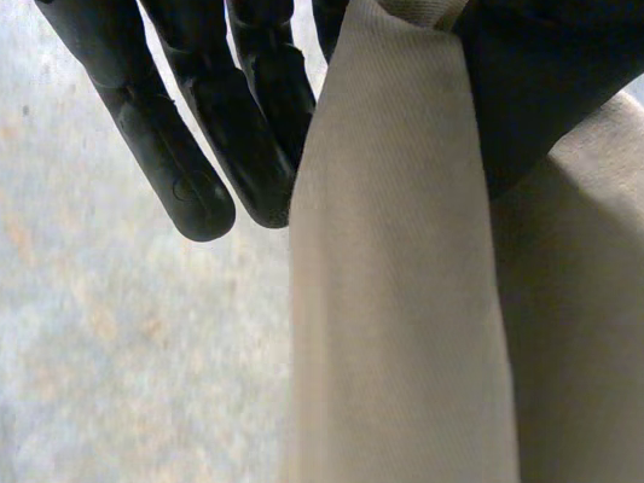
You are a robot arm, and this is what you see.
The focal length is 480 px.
Operator: Guess how far the spot at x=92, y=208 is from the lens. I need it in inches. Round it. Say it as you would aloud.
Robot: twenty-five inches
Operator: Estimate the distance from the camera to the spot at x=137, y=422. I need it in inches. Round it. Say it as you would aloud.
Robot: twenty-four inches
Operator: Tell me the distance from the camera to the spot at x=122, y=444. I need it in inches. Round it. Say it as you would aloud.
Robot: twenty-four inches
Operator: how far away is the spot at x=76, y=385 from the camera in this shot
I need it in inches. Round it. Say it as you would aloud.
Robot: twenty-four inches
Operator: how far between the spot at x=65, y=323 and the spot at x=76, y=385
I need it in inches. Round it. Say it as you would aloud.
Robot: three inches
Operator: Report the depth value at the spot at x=187, y=302. I need it in inches. Round it. Say it as you would aloud.
Robot: twenty-six inches
Operator: the depth at the spot at x=213, y=464, in inches? Round it. Say it as you would aloud.
Robot: twenty-five inches
Operator: what is distance between the spot at x=92, y=208 and the spot at x=213, y=464
I need it in inches. Round it. Say it as you would aloud.
Robot: fifteen inches
